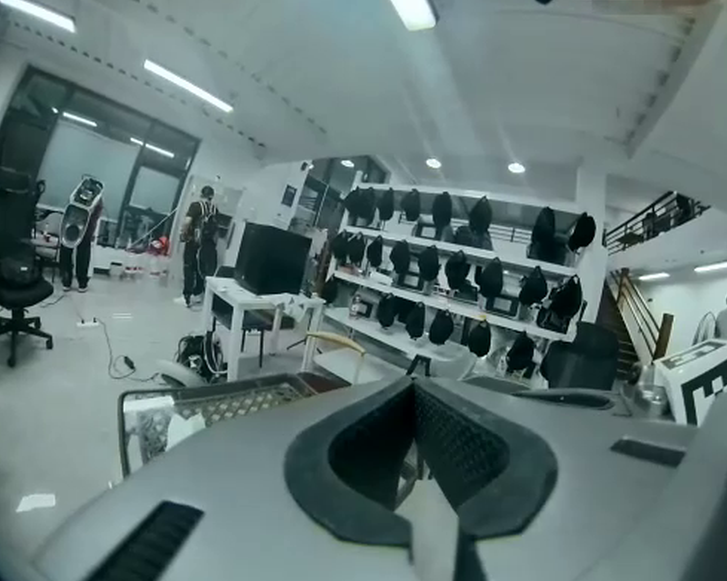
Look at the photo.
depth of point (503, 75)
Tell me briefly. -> Close to 1.0 metres.
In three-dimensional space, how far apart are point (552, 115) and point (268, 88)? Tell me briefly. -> About 3.0 metres apart.
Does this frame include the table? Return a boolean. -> True
